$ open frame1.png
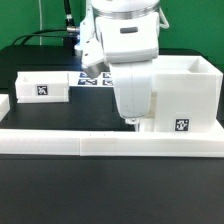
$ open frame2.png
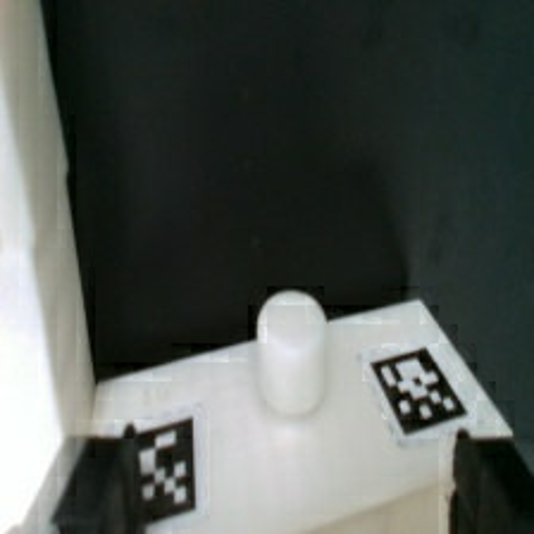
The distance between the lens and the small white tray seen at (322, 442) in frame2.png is 9.3cm.
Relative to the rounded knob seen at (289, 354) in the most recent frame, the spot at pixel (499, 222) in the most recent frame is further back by 5.4cm.
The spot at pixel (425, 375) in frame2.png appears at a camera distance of 10.4cm.
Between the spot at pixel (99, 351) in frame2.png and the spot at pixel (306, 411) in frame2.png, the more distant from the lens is the spot at pixel (99, 351) in frame2.png.
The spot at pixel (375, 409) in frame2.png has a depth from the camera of 9.8cm.
